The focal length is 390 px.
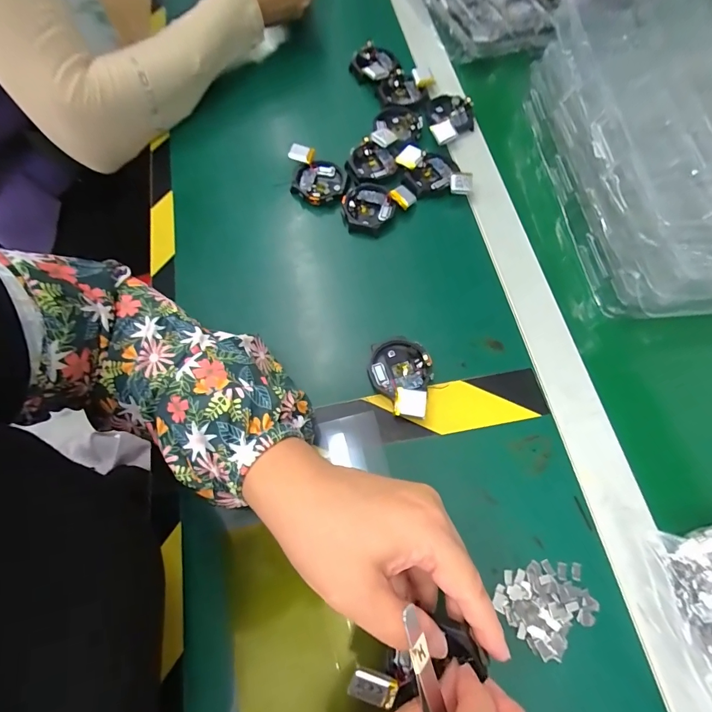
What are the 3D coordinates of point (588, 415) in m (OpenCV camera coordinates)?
(0.180, 0.047, 0.298)

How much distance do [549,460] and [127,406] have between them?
289 mm

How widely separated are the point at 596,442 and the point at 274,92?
536 mm

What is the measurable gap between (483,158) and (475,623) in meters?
0.41

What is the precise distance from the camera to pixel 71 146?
388mm

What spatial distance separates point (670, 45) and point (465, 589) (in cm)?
55.3

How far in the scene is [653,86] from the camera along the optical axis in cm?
37.2

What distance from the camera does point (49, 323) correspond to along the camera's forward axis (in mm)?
204

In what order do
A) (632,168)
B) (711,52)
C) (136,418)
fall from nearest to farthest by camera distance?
(136,418) < (632,168) < (711,52)

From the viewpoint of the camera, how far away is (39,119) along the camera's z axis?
365 mm

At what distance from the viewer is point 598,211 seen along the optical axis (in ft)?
1.14

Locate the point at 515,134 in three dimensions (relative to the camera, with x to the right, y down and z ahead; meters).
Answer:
(0.203, -0.281, 0.501)

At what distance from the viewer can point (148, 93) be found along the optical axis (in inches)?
15.46

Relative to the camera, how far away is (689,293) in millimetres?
296

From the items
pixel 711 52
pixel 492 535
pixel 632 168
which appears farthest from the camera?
pixel 711 52

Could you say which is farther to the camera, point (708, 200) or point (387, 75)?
point (387, 75)

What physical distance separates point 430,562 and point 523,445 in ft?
0.49

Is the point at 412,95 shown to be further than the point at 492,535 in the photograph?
Yes

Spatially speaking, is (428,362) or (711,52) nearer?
(428,362)

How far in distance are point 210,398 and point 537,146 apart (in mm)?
452

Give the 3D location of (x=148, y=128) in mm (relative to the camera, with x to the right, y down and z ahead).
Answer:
(-220, -240, 418)

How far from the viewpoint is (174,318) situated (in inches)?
9.86

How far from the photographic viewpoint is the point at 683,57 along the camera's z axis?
39.7cm
